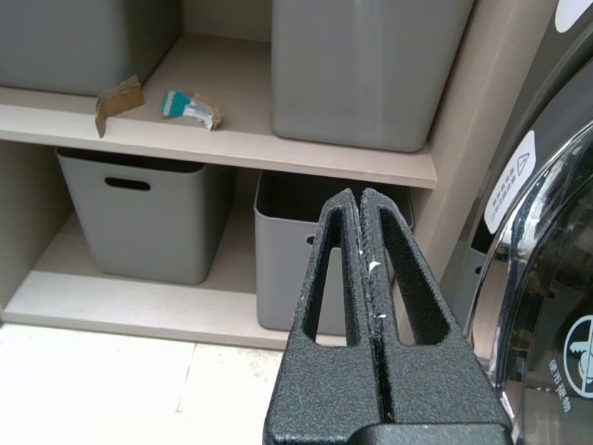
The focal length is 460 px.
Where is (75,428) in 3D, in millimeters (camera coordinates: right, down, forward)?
(-353, 330, 753)

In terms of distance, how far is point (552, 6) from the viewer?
1.336 ft

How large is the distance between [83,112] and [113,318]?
0.398 metres

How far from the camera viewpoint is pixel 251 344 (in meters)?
0.884

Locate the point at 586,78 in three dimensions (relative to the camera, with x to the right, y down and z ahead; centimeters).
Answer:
(20.1, -10.0, 30.9)

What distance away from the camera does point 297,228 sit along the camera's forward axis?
69.6 centimetres

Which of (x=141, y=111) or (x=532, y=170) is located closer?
(x=532, y=170)

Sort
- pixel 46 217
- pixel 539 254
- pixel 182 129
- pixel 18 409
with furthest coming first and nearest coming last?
pixel 46 217 → pixel 18 409 → pixel 182 129 → pixel 539 254

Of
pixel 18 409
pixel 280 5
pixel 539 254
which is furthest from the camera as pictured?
pixel 18 409

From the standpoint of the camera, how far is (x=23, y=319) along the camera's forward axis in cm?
87.6

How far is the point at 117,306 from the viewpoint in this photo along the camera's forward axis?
0.900m

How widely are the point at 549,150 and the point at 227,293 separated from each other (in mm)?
715

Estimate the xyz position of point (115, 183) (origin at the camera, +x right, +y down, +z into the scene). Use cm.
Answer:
(-30.8, -6.6, 79.7)

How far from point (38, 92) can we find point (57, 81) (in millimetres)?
37

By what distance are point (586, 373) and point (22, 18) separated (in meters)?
0.739

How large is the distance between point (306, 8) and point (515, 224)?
34.4 cm

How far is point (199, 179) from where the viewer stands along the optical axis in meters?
0.779

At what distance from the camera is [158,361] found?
2.776 feet

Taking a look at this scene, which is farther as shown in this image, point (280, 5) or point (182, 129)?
point (182, 129)

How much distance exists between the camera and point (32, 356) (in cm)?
83.3

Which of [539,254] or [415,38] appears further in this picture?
[415,38]

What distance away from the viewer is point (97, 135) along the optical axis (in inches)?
24.75

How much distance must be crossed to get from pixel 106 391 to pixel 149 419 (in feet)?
0.305
